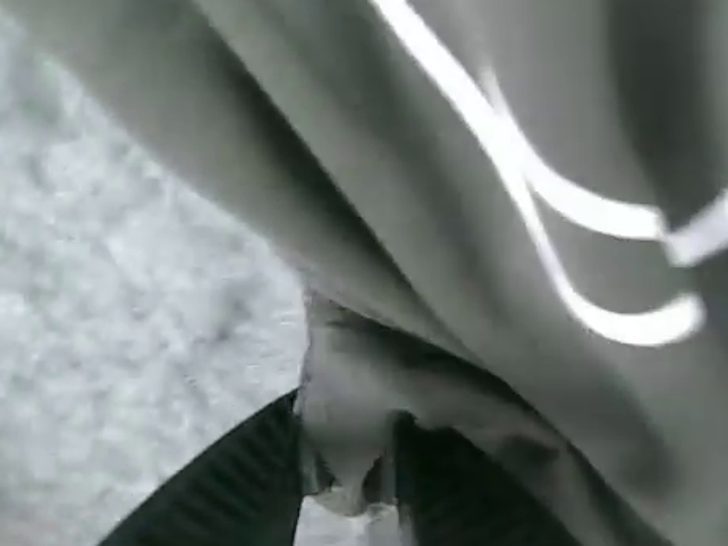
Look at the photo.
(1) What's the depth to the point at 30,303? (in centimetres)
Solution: 17.1 cm
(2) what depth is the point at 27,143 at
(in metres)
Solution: 0.144 m
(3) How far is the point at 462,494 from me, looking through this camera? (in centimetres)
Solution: 10.5 cm
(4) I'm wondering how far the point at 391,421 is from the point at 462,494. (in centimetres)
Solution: 2.3 cm
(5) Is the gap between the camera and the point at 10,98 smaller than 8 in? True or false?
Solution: true
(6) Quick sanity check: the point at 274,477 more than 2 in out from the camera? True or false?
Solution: true
